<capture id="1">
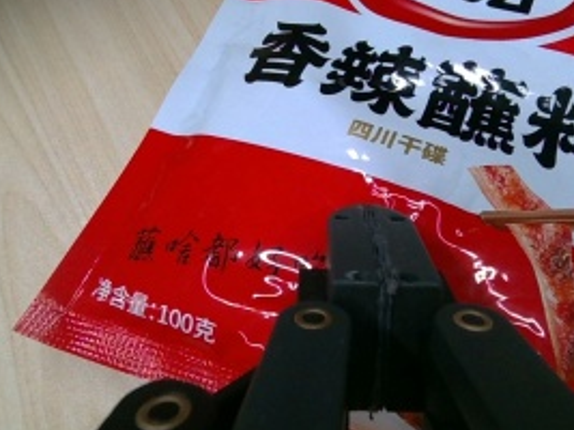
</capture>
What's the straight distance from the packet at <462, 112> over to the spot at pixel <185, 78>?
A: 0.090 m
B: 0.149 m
A
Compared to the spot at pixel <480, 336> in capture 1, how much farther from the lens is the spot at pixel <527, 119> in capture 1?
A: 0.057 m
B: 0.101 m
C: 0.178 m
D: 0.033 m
A
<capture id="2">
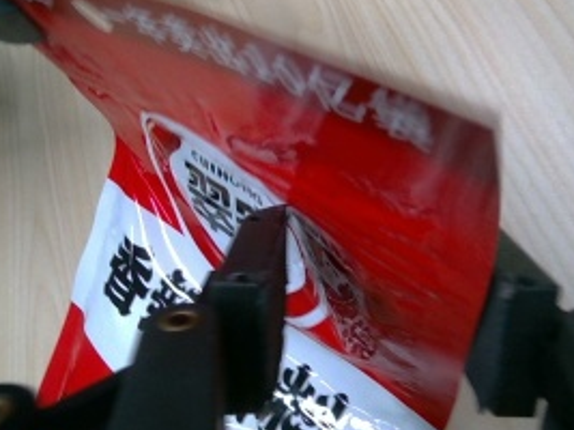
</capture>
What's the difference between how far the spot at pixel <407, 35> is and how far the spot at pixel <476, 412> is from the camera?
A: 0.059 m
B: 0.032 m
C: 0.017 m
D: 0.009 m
A
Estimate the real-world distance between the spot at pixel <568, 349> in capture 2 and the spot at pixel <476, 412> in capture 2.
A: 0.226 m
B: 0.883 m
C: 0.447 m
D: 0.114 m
D
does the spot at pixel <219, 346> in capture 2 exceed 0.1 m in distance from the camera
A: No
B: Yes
A
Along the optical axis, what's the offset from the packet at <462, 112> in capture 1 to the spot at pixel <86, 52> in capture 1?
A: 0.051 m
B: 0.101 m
A
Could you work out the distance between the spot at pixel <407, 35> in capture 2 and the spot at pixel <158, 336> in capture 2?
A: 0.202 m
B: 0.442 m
A
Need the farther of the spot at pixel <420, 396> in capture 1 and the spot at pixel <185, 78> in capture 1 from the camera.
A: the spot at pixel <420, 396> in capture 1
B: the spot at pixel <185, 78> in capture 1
B
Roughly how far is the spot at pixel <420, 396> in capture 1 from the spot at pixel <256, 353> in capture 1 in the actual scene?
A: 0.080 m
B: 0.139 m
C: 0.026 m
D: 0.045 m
D
